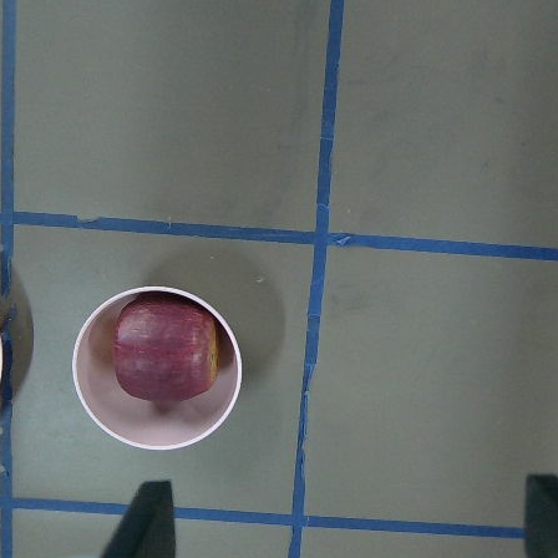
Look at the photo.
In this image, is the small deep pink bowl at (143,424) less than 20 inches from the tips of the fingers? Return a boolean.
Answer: true
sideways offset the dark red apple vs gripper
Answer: 4.2 inches left
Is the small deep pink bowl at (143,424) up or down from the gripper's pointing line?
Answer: down
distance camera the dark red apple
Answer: 15.6 inches
